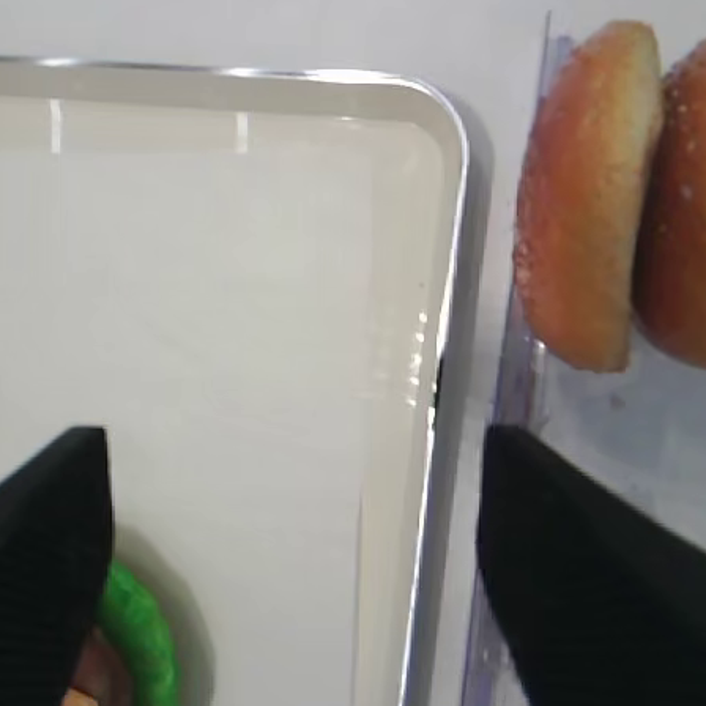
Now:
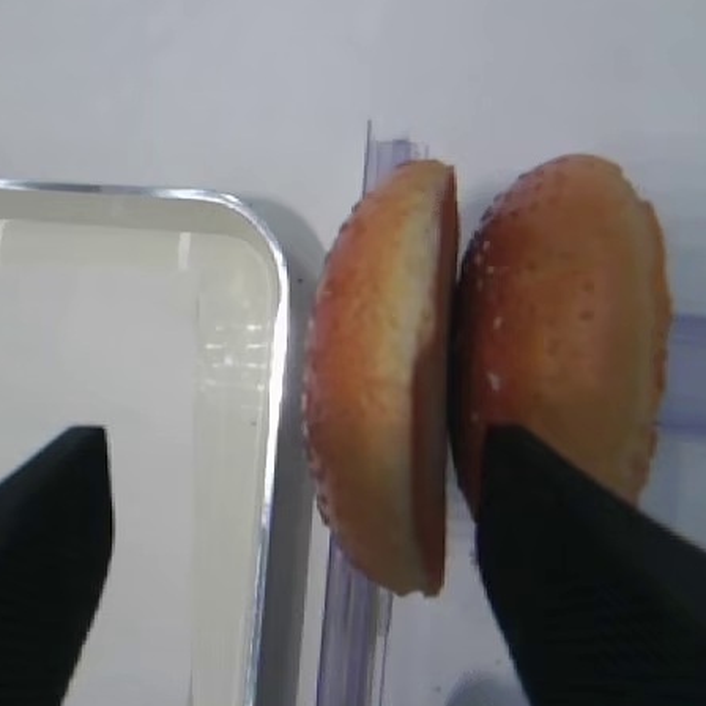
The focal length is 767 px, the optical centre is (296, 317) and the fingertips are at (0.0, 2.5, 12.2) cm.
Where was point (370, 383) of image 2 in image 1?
[608, 168]
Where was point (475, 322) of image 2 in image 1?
[665, 152]
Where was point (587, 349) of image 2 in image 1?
out of view
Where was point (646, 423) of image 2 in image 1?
out of view
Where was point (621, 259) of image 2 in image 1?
out of view
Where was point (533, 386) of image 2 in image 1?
out of view
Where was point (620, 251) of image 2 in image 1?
out of view
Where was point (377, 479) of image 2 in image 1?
[605, 246]
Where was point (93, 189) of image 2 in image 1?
[305, 74]
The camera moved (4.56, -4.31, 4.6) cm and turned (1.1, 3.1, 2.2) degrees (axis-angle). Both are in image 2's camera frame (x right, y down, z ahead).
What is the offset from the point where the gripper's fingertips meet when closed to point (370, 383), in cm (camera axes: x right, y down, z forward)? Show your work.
In image 1: (608, 168)
Lens distortion: small
With the camera's turn undone = (608, 168) rotated by (-1.1, -3.1, -2.2) degrees = (554, 175)
Shift in y = 175 - 383 = -208 px
Pixels from centre = 175 - 317 = -142 px
Depth = (focal length * move down - pixels from centre * move ahead) / shift = (767 * (-4.31) - (-142) * 4.6) / (-208) = (-3305.77 - (-653.2)) / (-208) = -2652.57 / (-208) = 12.8 cm
Right of the camera = (x - centre x) * depth / focal length = (370 - 296) * 12.8 / 767 = 1.2 cm
Down from the camera = (y - centre y) * depth / focal length = (383 - 317) * 12.8 / 767 = 1.1 cm
From the fingertips = (right, down, depth) - fingertips = (1.2, 1.1, 12.8) - (0.0, 2.5, 12.2) = (1.2, -1.4, 0.6) cm
Between the fingers? maybe
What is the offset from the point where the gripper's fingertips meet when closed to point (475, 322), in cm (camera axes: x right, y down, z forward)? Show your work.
In image 1: (665, 152)
Lens distortion: small
With the camera's turn undone = (665, 152) rotated by (-1.1, -3.1, -2.2) degrees = (608, 158)
Shift in y = 158 - 322 = -164 px
Pixels from centre = 158 - 317 = -159 px
Depth = (focal length * move down - pixels from centre * move ahead) / shift = (767 * (-4.31) - (-159) * 4.6) / (-164) = (-3305.77 - (-731.4)) / (-164) = -2574.37 / (-164) = 15.7 cm
Right of the camera = (x - centre x) * depth / focal length = (475 - 296) * 15.7 / 767 = 3.7 cm
Down from the camera = (y - centre y) * depth / focal length = (322 - 317) * 15.7 / 767 = 0.1 cm
From the fingertips = (right, down, depth) - fingertips = (3.7, 0.1, 15.7) - (0.0, 2.5, 12.2) = (3.7, -2.4, 3.5) cm
Between the fingers? no
